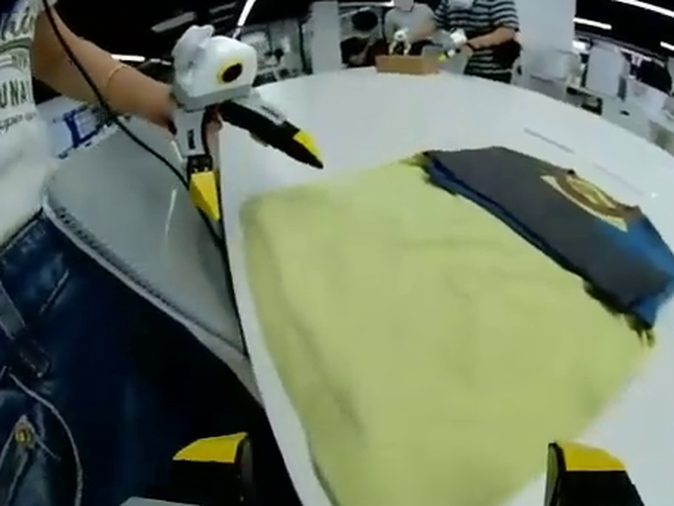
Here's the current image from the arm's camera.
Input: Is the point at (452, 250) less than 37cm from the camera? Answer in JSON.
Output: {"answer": true}
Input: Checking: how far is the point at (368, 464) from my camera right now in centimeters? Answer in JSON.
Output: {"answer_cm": 12.7}
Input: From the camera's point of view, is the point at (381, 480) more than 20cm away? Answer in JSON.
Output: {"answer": false}
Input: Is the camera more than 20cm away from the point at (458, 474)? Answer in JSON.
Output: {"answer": false}
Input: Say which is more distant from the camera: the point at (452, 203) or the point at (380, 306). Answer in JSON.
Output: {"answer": "point at (452, 203)"}
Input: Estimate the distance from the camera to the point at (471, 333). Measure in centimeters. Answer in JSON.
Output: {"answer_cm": 17.8}
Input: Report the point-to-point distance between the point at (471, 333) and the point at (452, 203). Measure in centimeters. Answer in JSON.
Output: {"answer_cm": 16.1}
